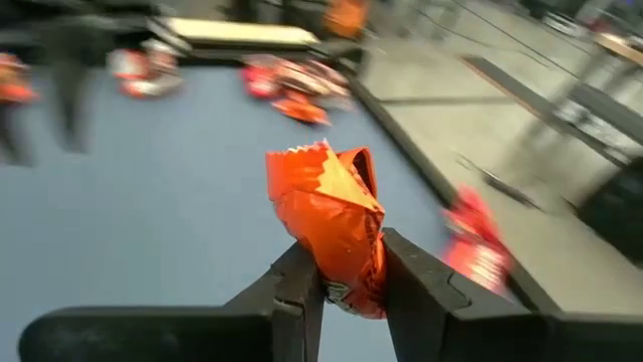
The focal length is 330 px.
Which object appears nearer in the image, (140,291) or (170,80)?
(140,291)

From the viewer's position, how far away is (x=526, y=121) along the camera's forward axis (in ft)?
9.286

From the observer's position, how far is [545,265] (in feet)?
5.341

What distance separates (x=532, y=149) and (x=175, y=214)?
279.2 centimetres

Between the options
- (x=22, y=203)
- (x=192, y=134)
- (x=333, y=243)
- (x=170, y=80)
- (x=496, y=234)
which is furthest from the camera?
(x=170, y=80)

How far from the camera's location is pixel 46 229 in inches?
11.63

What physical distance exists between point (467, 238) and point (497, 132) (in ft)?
8.194

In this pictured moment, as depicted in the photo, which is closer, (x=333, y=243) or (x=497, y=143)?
(x=333, y=243)

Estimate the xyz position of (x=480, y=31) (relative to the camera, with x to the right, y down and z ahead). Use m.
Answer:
(2.195, -2.102, 4.492)

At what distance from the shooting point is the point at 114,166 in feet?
1.191

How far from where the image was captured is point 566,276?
5.298 feet

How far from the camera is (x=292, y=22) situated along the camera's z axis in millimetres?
2103

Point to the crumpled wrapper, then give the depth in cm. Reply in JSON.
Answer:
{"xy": [338, 277], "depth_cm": 8.5}

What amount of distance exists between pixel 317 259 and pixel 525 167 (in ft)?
8.597

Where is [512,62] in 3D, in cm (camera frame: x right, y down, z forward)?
(229.8, -145.0, 390.4)

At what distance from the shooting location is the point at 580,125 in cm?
236.3

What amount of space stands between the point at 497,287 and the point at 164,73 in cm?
52.1

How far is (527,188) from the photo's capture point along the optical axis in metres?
2.082
